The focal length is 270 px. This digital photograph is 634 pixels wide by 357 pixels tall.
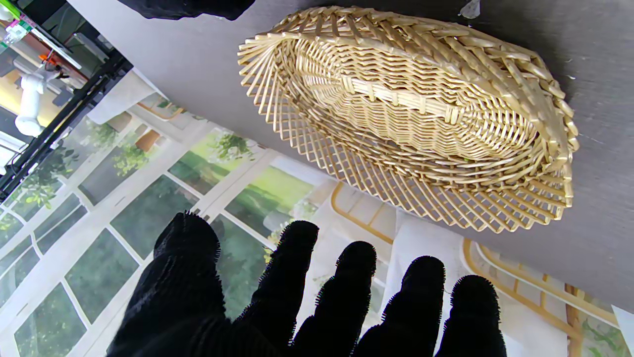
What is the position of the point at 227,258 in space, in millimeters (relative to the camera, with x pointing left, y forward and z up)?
(183, 598, -151)

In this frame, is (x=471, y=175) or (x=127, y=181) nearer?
(x=471, y=175)

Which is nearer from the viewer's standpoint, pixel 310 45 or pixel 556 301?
pixel 310 45

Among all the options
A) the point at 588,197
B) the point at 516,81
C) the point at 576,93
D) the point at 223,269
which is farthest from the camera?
the point at 223,269

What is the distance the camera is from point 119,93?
2.731 ft

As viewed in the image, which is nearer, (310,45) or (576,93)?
(576,93)

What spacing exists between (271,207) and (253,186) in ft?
0.28

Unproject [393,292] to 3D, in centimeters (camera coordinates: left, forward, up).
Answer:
(-15.0, 48.7, -18.4)

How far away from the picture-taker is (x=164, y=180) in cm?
77.0

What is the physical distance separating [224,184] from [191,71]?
0.28 meters

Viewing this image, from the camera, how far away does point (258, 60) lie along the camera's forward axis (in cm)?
27.1

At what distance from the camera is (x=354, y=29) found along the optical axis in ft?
0.55

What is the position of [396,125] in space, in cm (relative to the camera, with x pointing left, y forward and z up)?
(-9.8, 30.5, 7.3)

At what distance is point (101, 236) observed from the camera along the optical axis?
0.71 m

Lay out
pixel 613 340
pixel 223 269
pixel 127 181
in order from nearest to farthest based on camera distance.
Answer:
pixel 613 340
pixel 223 269
pixel 127 181

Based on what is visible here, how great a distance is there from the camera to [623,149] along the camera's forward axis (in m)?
0.19

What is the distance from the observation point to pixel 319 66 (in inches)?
11.63

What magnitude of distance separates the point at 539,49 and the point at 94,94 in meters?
1.38

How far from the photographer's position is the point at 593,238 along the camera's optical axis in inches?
11.45

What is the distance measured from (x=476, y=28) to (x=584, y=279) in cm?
40.6

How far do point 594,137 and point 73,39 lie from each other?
2280mm

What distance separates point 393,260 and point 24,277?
0.94 metres

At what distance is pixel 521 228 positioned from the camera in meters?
0.36
